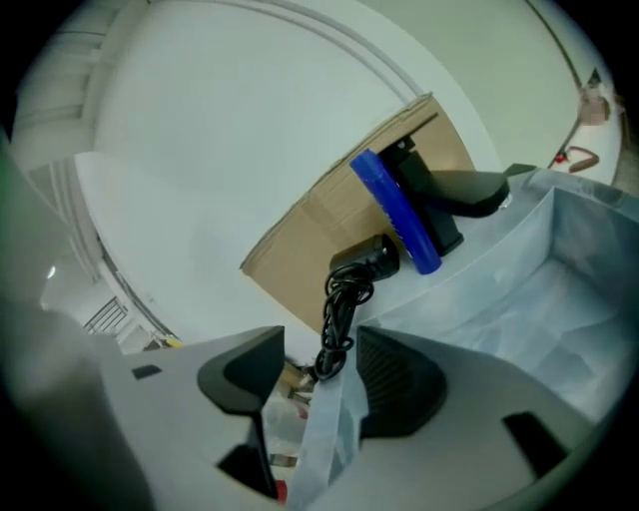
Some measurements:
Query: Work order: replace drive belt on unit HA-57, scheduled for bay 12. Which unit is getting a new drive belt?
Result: HA-57
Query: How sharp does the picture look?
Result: Somewhat soft and hazy
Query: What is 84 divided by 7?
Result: 12
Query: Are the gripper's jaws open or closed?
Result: The gripper's jaws are open.
Query: Depth estimate for the spot at (x=359, y=389), please. Give it in cm. No need to be exact. Spell it out.
Result: seventeen centimetres
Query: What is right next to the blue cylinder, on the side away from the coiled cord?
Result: A black object
Query: depth check: the spot at (x=377, y=228) vs the spot located at (x=366, y=260), which is farther
Result: the spot at (x=377, y=228)
Query: Is the separation between the blue cylinder located at (x=396, y=215) and the camera under 9 centimetres?
Result: no
